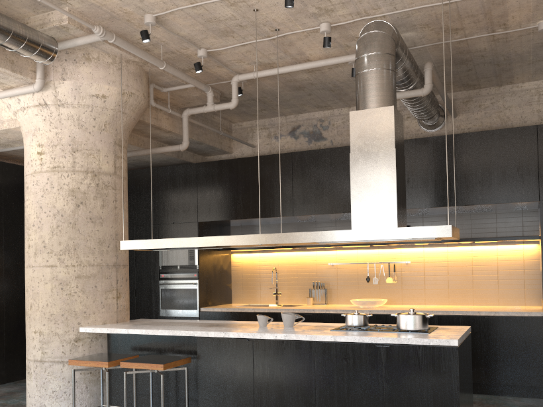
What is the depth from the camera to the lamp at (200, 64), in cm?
613.5
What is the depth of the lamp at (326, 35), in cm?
553.9
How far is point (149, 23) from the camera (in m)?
5.240
